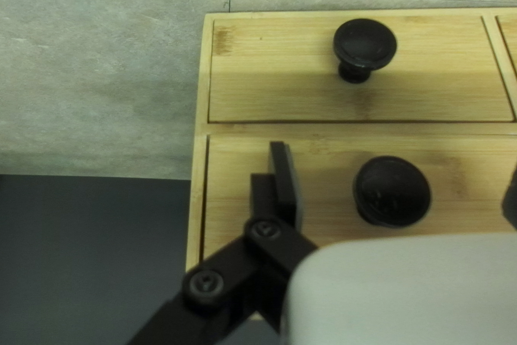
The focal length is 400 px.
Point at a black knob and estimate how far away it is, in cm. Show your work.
Position in the image: (393, 191)
Opposite edges: (354, 191), (430, 191)
Apparent span = 430 - 354 = 76 px
Real span ~ 3.0 cm
Distance = focal length * real span / apparent span = 400 * 3.0 / 76 = 15.8 cm
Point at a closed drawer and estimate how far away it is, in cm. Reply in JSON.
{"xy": [320, 158], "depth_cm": 19.7}
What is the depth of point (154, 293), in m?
0.478
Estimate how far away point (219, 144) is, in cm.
20.2
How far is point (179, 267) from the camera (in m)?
0.490
